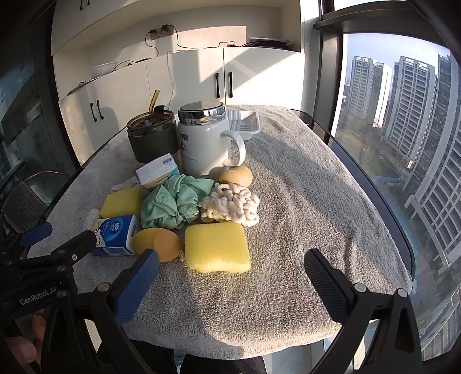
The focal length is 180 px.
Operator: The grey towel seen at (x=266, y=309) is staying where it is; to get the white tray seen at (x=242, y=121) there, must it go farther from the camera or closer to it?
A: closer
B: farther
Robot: A
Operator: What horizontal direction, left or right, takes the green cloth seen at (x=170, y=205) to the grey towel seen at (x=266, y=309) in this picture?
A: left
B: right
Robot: B
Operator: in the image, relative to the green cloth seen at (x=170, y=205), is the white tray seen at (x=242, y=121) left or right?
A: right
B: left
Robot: A
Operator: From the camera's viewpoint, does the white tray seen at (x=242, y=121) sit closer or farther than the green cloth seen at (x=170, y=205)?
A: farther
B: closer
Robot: A
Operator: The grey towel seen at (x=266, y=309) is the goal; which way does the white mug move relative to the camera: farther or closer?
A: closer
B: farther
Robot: A
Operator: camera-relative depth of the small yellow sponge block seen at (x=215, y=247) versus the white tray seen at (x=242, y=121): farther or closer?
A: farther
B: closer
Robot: B
